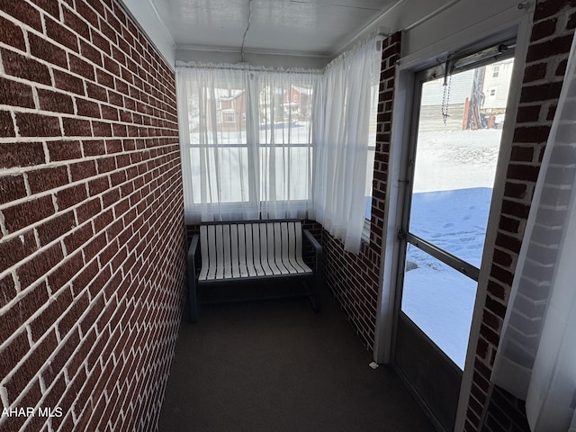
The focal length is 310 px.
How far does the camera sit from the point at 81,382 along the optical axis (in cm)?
96

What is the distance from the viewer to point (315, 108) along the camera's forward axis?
3092mm

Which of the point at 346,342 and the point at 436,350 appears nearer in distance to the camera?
the point at 436,350

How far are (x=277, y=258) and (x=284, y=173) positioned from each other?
0.90 meters

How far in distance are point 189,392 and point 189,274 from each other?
0.90 metres

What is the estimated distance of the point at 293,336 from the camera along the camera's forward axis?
2602 mm

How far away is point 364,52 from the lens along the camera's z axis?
211cm

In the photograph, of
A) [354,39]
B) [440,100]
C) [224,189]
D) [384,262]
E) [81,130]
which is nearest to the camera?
[81,130]

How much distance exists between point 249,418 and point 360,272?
1300 mm

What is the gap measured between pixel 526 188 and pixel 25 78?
1.55 meters

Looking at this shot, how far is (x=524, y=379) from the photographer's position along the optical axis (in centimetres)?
111

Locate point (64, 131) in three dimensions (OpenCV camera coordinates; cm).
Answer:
(-66, -25, 90)

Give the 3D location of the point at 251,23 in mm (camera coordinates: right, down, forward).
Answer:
(-268, -1414, 2254)

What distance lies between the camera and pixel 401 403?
196 centimetres

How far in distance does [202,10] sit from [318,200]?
1.93 m

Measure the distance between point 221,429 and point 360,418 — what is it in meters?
0.83

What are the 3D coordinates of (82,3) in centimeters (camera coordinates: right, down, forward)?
(-70, -72, 104)

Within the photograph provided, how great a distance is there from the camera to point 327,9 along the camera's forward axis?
1.98 m

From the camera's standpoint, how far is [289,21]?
7.22ft

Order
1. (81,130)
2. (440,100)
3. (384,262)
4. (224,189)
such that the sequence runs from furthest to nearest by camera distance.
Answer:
(224,189) > (384,262) > (440,100) > (81,130)

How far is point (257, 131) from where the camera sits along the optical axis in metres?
3.04

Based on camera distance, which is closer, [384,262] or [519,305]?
[519,305]
